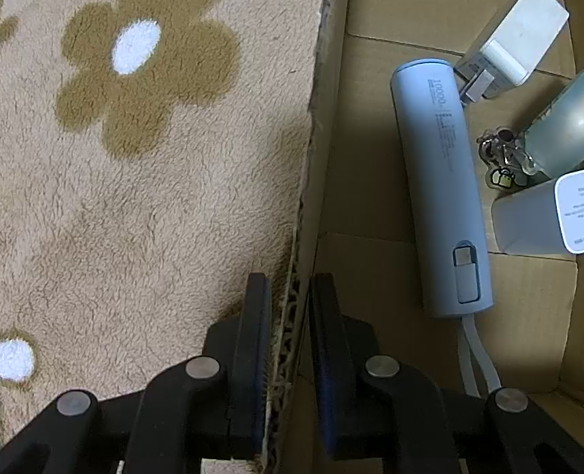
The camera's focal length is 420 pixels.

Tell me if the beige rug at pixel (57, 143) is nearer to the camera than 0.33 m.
Yes.
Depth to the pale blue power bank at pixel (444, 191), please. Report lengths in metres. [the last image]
0.158 m.
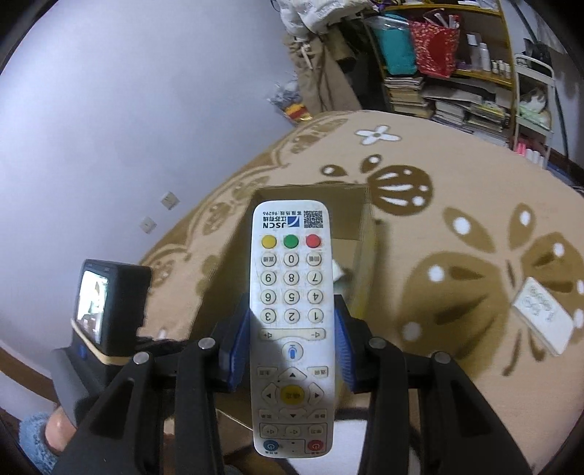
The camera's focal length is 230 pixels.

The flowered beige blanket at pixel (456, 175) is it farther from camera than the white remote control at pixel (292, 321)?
Yes.
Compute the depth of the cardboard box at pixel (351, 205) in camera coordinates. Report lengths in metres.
0.245 m.
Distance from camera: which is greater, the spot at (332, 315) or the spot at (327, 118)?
The spot at (327, 118).
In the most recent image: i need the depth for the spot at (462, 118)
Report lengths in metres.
0.709 m.
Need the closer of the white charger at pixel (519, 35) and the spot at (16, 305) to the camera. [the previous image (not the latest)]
The white charger at pixel (519, 35).
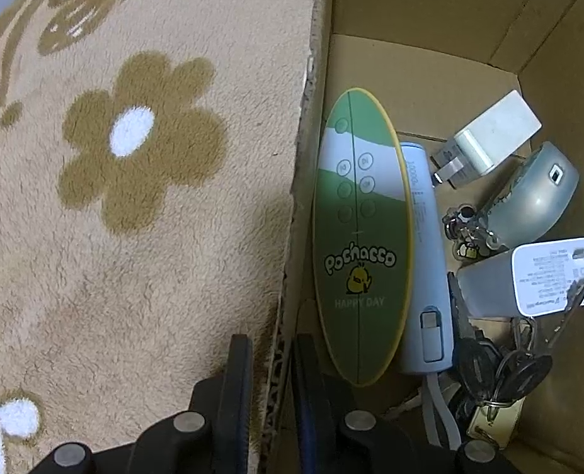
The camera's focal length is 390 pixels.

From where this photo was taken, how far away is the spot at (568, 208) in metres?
0.168 m.
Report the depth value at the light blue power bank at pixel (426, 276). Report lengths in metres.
0.165 m.
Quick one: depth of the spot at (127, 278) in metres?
0.193 m.
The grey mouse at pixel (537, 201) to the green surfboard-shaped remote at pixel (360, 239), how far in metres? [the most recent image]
0.083 m.
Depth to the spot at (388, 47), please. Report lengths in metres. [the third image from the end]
0.188 m.
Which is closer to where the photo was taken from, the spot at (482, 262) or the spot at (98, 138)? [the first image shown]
The spot at (482, 262).
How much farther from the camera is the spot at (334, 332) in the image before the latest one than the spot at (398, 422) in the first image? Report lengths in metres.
0.031 m.
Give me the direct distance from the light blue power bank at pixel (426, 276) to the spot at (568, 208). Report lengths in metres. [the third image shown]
0.093 m.
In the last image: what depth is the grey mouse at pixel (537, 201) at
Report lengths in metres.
0.147 m.
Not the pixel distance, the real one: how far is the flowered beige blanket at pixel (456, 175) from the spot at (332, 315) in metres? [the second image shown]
0.344 m.
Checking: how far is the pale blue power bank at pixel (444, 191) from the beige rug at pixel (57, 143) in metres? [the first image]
0.197 m.
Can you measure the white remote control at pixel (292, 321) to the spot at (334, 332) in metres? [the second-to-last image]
0.020 m.
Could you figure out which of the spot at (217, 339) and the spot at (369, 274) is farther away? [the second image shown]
The spot at (369, 274).
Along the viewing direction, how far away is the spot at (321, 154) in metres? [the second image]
0.462 m.
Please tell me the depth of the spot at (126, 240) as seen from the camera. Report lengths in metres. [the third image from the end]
0.193 m.
